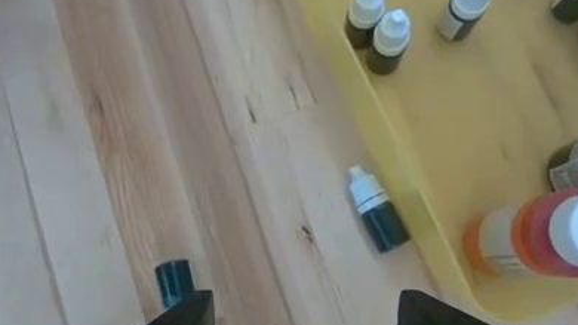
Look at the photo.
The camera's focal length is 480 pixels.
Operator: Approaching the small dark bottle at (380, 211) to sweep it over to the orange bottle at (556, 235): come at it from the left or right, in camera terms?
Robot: left
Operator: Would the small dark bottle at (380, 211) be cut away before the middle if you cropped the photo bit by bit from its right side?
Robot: yes
